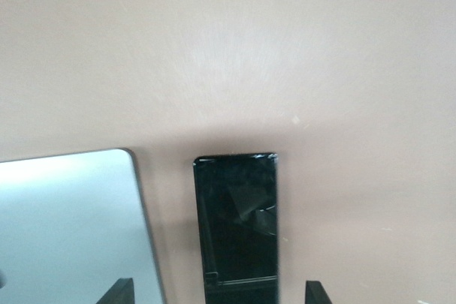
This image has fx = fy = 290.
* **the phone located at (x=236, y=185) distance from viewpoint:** 24.4 cm
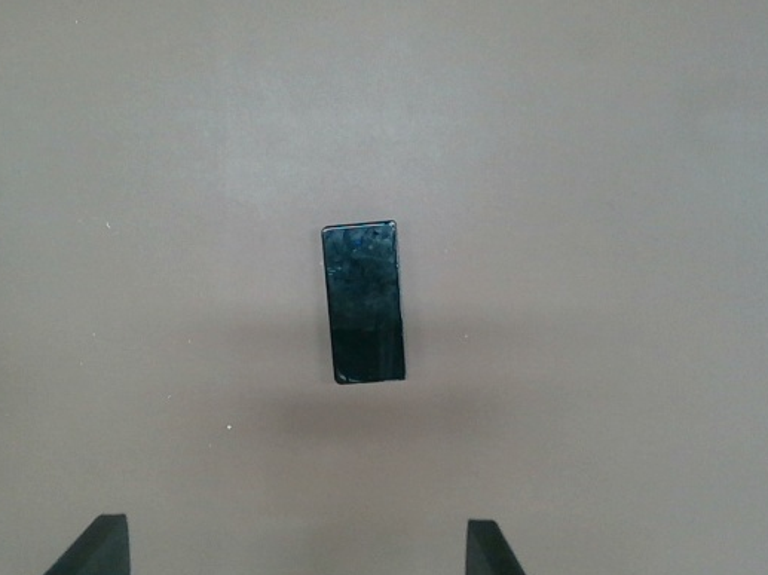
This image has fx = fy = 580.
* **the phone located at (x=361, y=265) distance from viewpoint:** 55.6 cm
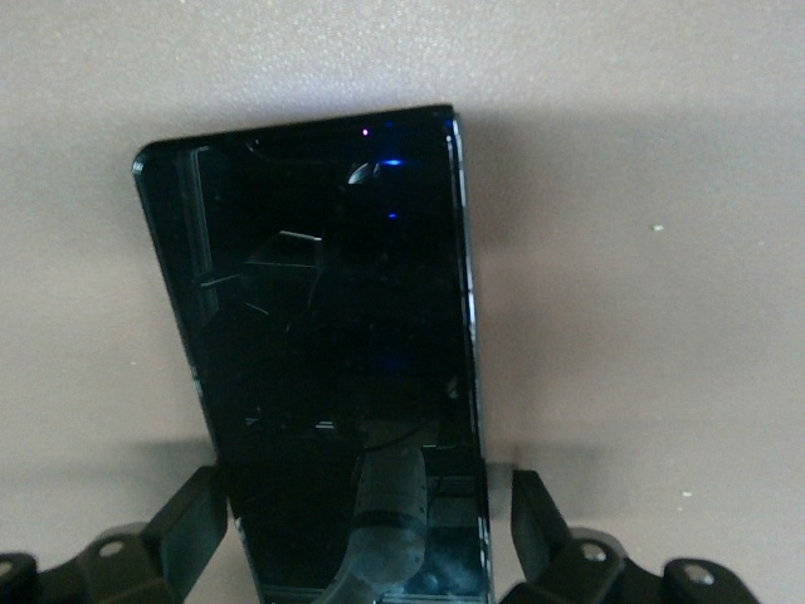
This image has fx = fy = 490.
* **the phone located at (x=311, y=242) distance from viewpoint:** 10.7 cm
